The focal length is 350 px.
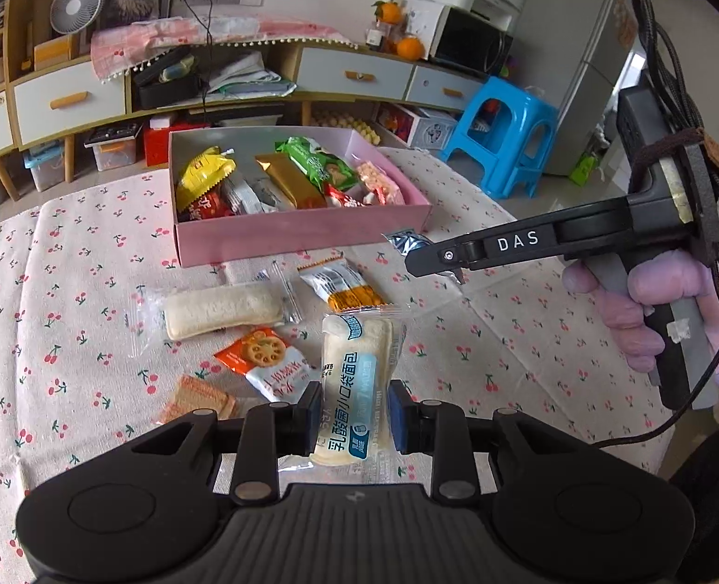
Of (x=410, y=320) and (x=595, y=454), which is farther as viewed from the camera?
(x=410, y=320)

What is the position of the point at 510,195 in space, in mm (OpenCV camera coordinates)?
(665, -431, 1389)

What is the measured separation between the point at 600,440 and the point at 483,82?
1.613 meters

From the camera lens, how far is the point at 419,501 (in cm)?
5.5

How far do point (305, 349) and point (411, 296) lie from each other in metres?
0.115

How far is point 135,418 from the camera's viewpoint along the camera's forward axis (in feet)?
0.571

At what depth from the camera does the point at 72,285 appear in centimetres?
22.1

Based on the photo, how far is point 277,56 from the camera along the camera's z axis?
103.3cm

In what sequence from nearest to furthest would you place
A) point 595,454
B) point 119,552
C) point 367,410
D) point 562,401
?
point 119,552, point 595,454, point 367,410, point 562,401

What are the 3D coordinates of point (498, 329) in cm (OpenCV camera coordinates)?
(13.3, 3.5, 31.3)

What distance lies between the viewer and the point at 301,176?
1.157ft

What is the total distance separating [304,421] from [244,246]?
0.693 ft

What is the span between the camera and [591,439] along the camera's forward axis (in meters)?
0.245

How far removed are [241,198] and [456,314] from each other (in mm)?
225

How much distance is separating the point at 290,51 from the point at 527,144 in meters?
1.030

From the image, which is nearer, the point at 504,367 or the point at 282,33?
the point at 504,367

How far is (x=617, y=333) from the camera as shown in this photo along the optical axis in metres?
0.156

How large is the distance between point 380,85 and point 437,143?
17.01 inches

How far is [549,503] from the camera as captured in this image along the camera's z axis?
0.162 ft

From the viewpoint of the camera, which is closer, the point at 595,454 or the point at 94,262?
the point at 595,454

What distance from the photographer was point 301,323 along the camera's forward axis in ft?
0.863

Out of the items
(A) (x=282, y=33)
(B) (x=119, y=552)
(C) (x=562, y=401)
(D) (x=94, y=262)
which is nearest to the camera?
(B) (x=119, y=552)

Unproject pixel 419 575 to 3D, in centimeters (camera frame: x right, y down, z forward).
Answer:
(0.9, 4.1, 3.8)
